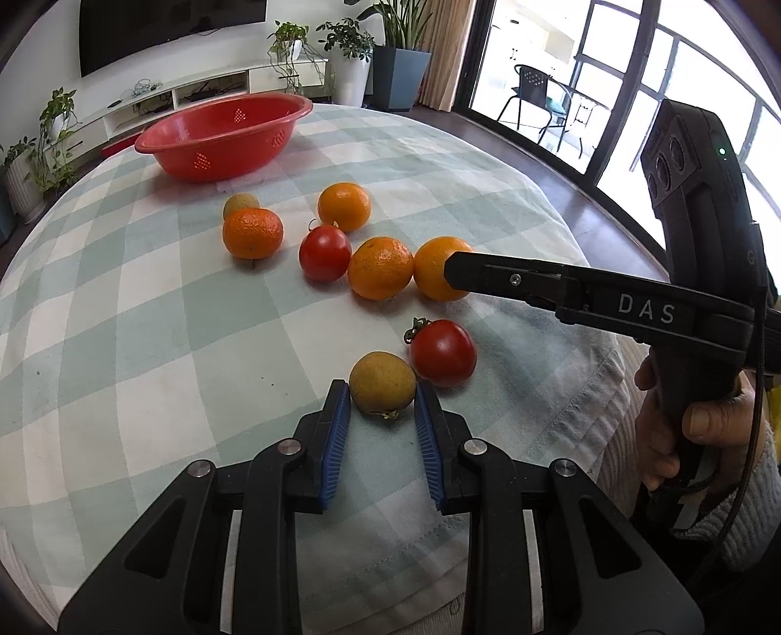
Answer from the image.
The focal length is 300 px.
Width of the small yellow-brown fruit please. 2.7 centimetres.
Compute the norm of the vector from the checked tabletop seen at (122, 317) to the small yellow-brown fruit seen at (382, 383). 17.0 centimetres.
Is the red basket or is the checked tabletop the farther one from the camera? The red basket.
